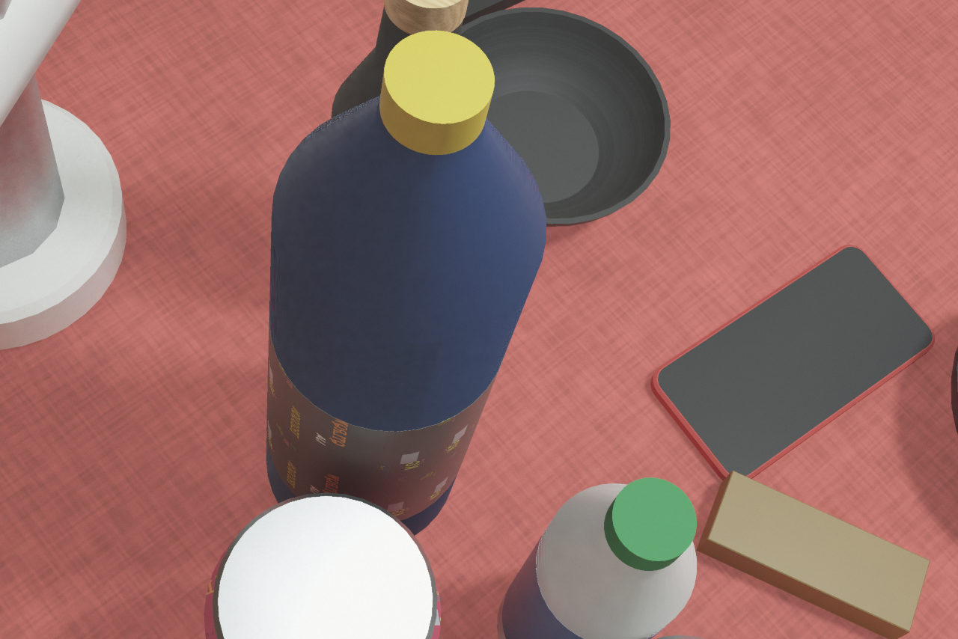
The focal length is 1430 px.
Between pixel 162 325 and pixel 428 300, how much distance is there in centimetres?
28.4

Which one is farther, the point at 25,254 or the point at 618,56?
the point at 618,56

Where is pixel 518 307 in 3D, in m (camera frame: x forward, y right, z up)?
(0.457, 0.013, 0.004)

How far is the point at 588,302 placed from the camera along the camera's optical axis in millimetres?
715

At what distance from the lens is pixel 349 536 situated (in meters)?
0.523

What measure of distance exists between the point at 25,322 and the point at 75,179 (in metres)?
0.072

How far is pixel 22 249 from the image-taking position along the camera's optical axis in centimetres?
63.8

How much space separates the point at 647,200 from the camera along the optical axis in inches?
29.34

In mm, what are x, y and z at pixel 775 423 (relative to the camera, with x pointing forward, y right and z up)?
(692, 144, -50)

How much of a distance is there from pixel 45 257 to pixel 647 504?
0.309 meters

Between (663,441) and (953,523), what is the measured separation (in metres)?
0.146

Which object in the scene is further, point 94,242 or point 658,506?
point 94,242

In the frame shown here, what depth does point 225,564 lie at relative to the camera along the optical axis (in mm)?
513

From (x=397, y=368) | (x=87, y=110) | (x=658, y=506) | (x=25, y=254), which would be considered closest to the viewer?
(x=397, y=368)

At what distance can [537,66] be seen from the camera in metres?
0.757

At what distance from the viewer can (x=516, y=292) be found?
44.5 cm

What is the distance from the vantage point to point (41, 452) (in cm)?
64.4

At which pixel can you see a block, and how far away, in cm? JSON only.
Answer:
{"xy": [814, 556], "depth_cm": 65.4}

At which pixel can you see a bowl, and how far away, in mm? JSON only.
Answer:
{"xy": [574, 109], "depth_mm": 758}
